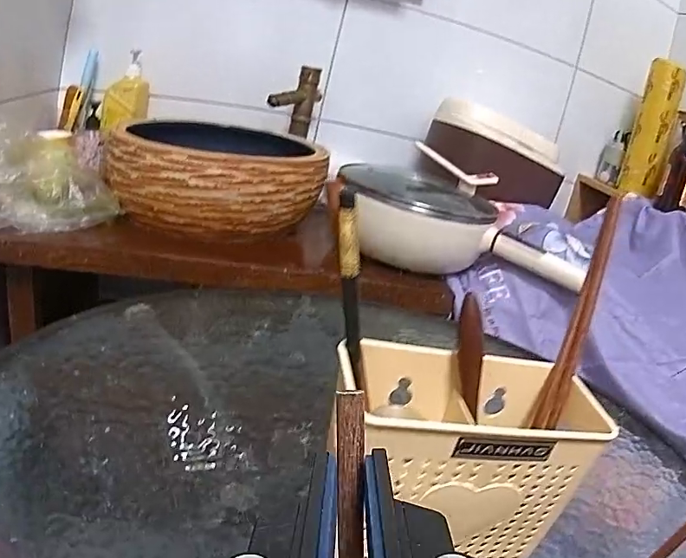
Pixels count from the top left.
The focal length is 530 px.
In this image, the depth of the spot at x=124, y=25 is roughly 38.8 in.
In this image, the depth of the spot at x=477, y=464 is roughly 9.2 in.
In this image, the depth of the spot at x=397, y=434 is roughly 8.7 in.
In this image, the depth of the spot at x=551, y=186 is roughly 41.8 in.
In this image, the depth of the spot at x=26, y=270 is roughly 28.2 in.
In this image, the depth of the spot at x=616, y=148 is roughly 48.1 in.
